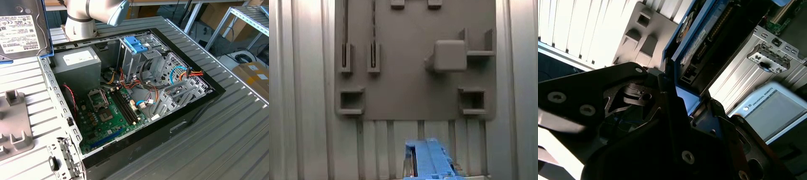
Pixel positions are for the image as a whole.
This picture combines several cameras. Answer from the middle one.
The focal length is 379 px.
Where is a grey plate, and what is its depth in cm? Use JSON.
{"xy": [416, 63], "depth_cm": 48.5}
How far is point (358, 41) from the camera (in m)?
0.49
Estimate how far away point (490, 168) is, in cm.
48.6
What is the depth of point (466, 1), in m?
0.49
